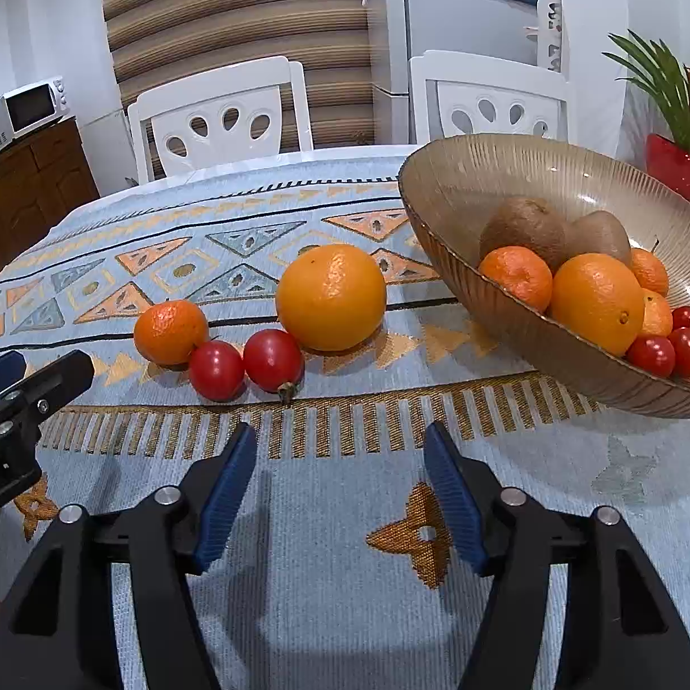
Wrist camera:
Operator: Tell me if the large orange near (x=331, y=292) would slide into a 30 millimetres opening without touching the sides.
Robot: no
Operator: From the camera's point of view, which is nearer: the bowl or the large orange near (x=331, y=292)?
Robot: the large orange
